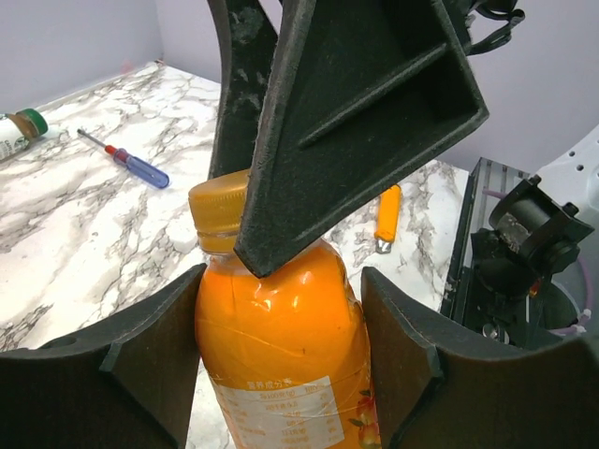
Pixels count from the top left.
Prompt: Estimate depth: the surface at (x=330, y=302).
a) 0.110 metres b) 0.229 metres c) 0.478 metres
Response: a) 0.110 metres

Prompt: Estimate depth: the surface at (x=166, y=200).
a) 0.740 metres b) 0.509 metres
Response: b) 0.509 metres

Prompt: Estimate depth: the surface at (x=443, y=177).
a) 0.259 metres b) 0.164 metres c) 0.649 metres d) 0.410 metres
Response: c) 0.649 metres

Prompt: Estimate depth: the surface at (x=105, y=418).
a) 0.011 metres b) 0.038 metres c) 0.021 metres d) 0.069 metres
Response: d) 0.069 metres

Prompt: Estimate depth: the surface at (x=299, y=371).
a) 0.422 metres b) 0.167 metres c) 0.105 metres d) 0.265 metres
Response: c) 0.105 metres

